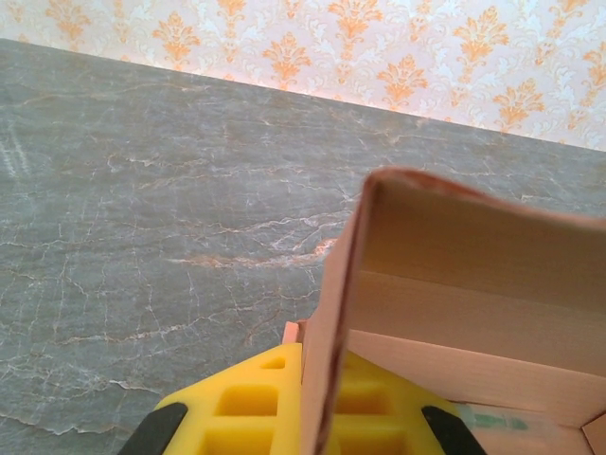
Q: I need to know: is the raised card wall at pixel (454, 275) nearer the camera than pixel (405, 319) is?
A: yes
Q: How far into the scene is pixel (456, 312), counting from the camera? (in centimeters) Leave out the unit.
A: 11.3
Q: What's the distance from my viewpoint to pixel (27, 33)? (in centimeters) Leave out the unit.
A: 49.1
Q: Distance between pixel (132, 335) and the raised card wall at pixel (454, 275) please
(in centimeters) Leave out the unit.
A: 16.0
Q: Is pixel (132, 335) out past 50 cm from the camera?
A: no
